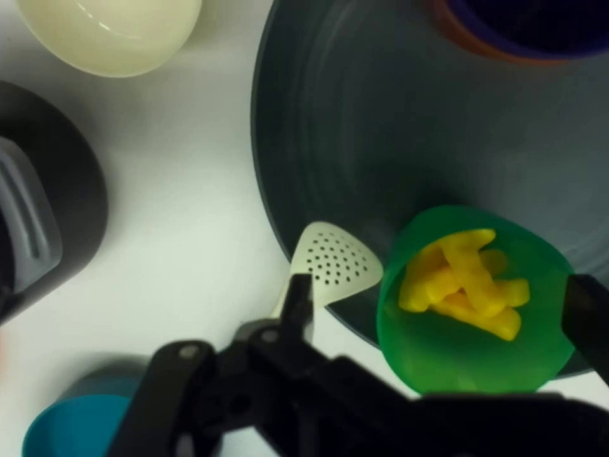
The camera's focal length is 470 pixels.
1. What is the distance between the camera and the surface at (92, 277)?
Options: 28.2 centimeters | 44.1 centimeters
28.2 centimeters
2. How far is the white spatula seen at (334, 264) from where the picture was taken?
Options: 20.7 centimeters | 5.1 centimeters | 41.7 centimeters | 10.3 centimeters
20.7 centimeters
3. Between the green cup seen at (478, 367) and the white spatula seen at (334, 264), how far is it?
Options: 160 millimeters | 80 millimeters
80 millimeters
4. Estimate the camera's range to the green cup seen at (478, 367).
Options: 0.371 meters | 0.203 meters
0.203 meters
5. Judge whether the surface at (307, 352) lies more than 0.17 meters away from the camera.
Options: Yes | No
No
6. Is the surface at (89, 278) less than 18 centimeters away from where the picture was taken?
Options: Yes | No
No
